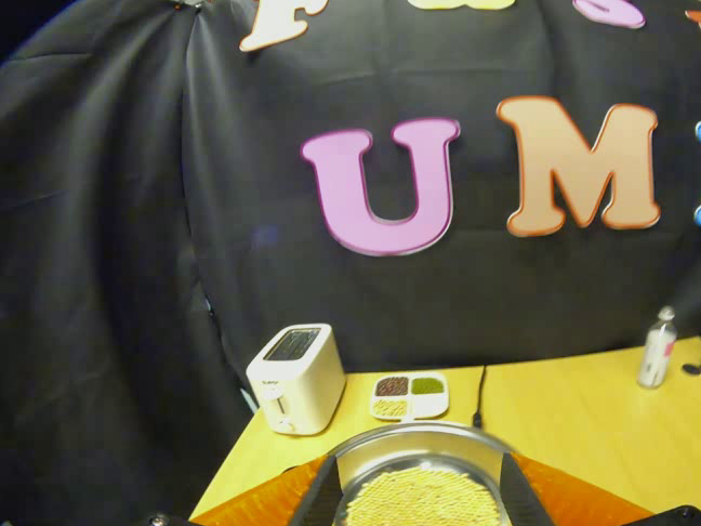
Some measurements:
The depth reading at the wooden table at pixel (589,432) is 0.404 metres.
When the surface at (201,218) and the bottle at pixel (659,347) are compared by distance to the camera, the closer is the bottle at pixel (659,347).
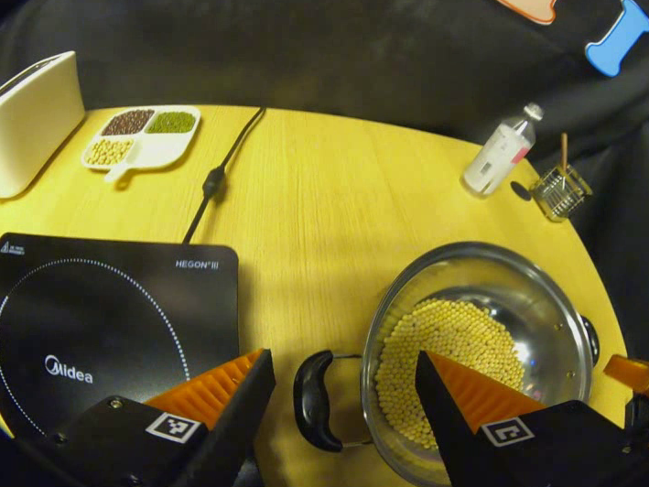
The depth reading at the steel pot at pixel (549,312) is 0.223 metres.
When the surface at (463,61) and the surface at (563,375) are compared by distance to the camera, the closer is the surface at (563,375).
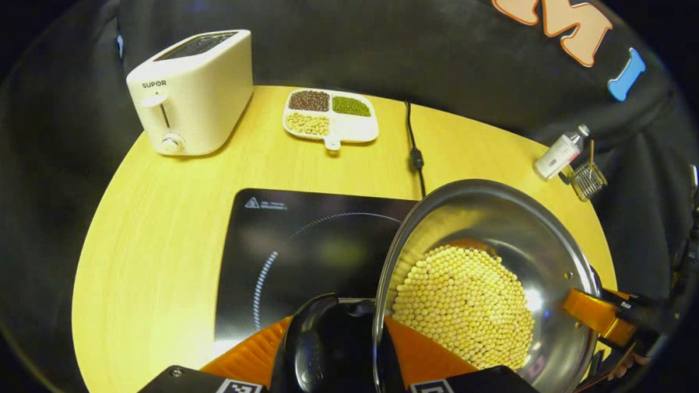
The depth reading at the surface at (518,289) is 0.197 metres.
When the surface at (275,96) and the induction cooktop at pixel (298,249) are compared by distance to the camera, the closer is the induction cooktop at pixel (298,249).
